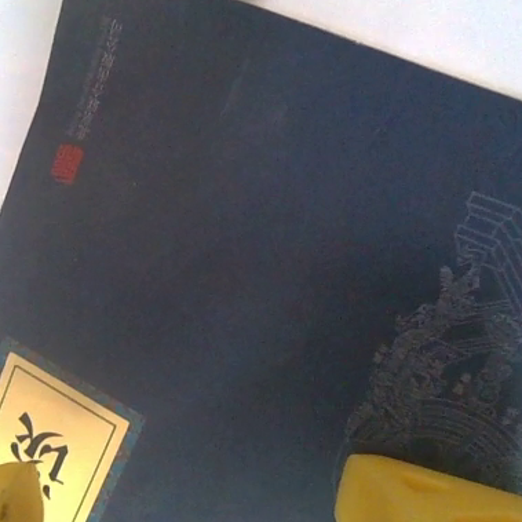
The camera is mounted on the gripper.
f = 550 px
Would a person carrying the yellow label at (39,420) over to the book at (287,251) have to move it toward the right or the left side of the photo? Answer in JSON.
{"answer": "right"}
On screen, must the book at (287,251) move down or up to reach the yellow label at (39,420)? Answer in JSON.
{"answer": "down"}
